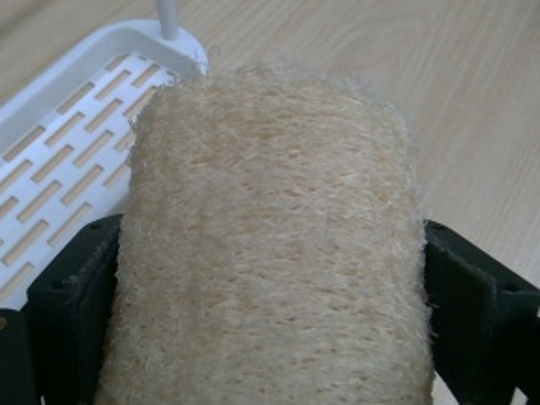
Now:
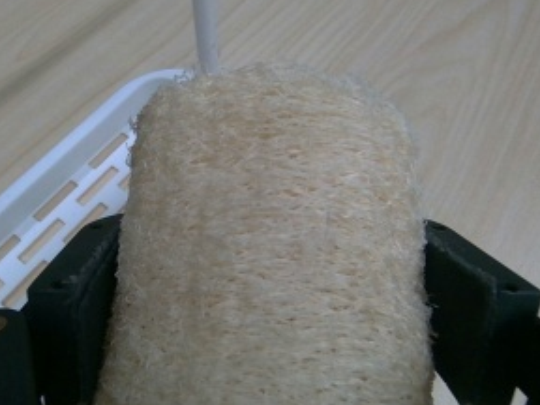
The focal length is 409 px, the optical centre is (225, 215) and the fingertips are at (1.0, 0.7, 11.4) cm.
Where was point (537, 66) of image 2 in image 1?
[487, 16]
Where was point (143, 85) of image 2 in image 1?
[108, 34]
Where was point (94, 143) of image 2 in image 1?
[62, 91]
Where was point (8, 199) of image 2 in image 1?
out of view
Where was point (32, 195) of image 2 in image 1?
[0, 138]
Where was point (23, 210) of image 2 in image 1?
out of view
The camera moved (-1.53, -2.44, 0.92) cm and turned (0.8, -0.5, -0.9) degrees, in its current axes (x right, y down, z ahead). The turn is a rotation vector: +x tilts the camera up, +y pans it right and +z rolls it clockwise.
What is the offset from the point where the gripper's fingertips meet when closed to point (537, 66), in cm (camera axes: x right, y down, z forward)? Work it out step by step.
Same point in image 1: (487, 16)
Lens distortion: small
Corrected for the turn = (487, 16) rotated by (-0.8, 0.5, 0.9) degrees = (493, 26)
Disparity in x = 493 - 537 = -44 px
Pixels from centre = 493 - 225 = 268 px
Depth = (focal length × move right - pixels from centre × move ahead) / disparity = (409 × (-1.53) - 268 × 0.92) / (-44) = (-625.77 - 246.56) / (-44) = -872.33 / (-44) = 19.8 cm
Right of the camera ≈ 15.3 cm
Down from the camera ≈ -7.3 cm
From the fingertips = (right, down, depth) - fingertips = (15.3, -7.3, 19.8) - (1.0, 0.7, 11.4) = (14.3, -8.0, 8.4) cm
Would the fingertips close on that exact spot? no
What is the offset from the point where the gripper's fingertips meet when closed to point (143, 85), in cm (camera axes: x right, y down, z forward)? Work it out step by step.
Same point in image 1: (108, 34)
Lens distortion: small
Corrected for the turn = (108, 34) rotated by (-0.8, 0.5, 0.9) degrees = (115, 39)
Disparity in y = 39 - 85 = -46 px
Pixels from centre = 39 - 215 = -176 px
Depth = (focal length × move down - pixels from centre × move ahead) / disparity = (409 × (-2.44) - (-176) × 0.92) / (-46) = (-997.96 - (-161.92)) / (-46) = -836.04 / (-46) = 18.2 cm
Right of the camera = (x - centre x) × depth / focal length = (143 - 225) × 18.2 / 409 = -3.6 cm
Down from the camera = (y - centre y) × depth / focal length = (85 - 215) × 18.2 / 409 = -5.8 cm
From the fingertips = (right, down, depth) - fingertips = (-3.6, -5.8, 18.2) - (1.0, 0.7, 11.4) = (-4.6, -6.5, 6.8) cm
Would the fingertips close on that exact spot? no
